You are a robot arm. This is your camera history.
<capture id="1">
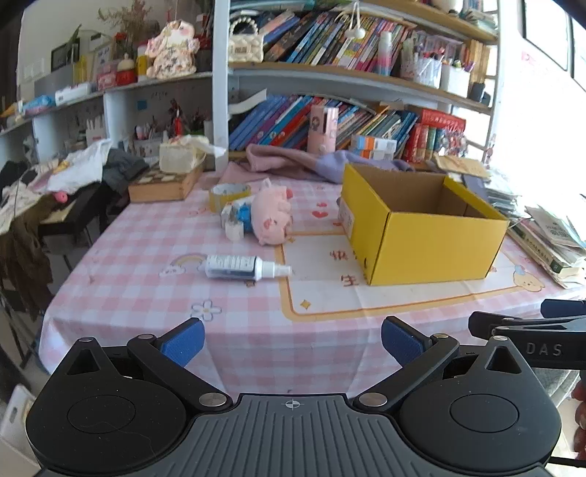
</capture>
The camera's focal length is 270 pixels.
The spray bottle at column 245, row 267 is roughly 3.3 cm across.
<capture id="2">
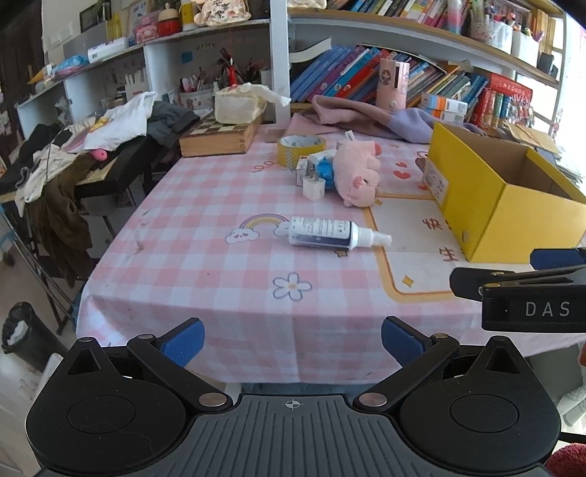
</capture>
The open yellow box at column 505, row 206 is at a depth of 23.8 cm.
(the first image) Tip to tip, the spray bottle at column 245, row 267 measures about 12.2 cm.
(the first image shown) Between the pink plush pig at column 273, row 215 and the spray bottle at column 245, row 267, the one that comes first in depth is the spray bottle.
